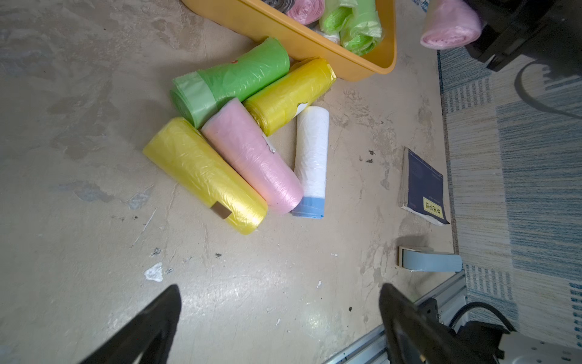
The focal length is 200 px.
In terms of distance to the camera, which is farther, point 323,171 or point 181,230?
point 323,171

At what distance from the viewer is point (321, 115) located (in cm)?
28.2

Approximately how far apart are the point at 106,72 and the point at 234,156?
0.452 ft

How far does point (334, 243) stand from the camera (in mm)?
333

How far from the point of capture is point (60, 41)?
0.568 feet

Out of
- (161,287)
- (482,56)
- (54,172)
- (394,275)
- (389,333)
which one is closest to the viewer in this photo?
(389,333)

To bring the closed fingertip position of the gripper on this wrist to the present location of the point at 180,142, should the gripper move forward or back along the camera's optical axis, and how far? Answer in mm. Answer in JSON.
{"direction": "forward", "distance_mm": 90}

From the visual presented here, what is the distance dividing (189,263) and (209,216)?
5.0cm

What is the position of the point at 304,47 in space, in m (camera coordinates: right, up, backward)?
(0.030, 0.157, -0.264)

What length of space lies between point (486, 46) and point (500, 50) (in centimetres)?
1.3

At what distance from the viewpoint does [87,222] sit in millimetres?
177

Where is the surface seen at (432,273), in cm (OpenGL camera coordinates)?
(37.2, -22.2, -49.8)

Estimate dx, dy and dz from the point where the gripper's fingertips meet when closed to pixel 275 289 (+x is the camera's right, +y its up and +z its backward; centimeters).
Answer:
(-0.8, -9.0, -17.6)

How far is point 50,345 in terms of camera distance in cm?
16.2

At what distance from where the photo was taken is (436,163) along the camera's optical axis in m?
0.55

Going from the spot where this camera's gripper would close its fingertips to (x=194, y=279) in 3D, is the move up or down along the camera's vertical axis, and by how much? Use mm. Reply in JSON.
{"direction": "down", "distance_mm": 54}

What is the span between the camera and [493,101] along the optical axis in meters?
0.55

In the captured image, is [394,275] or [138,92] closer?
[138,92]

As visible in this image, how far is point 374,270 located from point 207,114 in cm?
38.0

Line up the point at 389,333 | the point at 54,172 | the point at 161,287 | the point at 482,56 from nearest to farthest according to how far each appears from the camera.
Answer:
the point at 389,333 → the point at 54,172 → the point at 161,287 → the point at 482,56

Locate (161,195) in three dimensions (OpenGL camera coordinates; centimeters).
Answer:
(-12.3, -1.8, -20.8)

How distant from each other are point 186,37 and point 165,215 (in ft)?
0.62

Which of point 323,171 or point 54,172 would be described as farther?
point 323,171

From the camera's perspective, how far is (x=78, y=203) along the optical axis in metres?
0.17

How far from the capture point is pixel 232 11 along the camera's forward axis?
0.22 m

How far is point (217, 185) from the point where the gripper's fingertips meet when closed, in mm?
126

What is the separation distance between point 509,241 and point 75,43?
0.89 metres
